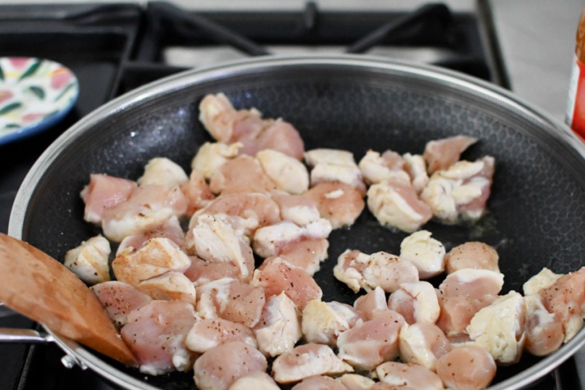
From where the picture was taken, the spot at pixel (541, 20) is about 74 centimeters away.
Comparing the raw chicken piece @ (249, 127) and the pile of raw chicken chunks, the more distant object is the raw chicken piece.
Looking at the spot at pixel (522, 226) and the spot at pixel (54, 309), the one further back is the spot at pixel (522, 226).
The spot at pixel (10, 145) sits 65 centimeters from the camera.
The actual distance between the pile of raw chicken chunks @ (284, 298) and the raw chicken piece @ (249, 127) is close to 13 centimeters.
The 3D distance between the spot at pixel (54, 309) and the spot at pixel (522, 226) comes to 24 centimeters.
